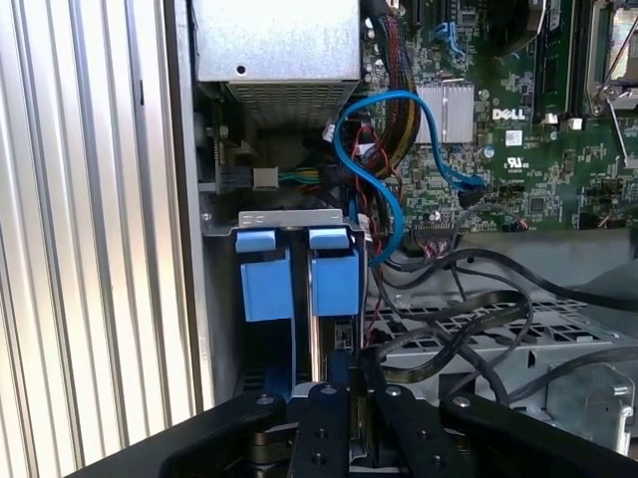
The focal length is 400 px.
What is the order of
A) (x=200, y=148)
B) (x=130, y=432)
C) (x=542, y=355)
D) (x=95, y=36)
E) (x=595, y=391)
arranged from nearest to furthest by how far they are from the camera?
(x=200, y=148)
(x=595, y=391)
(x=542, y=355)
(x=95, y=36)
(x=130, y=432)

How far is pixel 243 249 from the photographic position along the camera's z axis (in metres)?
0.164

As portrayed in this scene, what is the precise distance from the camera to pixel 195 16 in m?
0.143

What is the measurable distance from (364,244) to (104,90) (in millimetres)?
250

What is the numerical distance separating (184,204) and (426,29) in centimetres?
23.7

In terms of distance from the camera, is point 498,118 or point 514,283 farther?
point 514,283

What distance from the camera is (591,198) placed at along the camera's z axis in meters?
0.322

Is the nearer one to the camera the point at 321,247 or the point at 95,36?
the point at 321,247

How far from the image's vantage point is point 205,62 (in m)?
0.146

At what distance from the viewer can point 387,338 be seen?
265mm

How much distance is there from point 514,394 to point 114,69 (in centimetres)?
36.2

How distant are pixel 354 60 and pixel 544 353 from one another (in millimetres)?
214

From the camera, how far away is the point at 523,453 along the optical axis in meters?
0.081

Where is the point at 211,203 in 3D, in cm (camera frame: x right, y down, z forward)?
(-4.5, -1.7, 16.6)

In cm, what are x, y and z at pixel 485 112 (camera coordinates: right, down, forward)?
(12.9, -10.2, 30.2)

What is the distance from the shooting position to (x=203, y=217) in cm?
15.7

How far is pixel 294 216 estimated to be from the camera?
6.60 inches

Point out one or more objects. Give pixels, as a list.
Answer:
- flat black disk wire (449,329)
- blue cable (397,96)
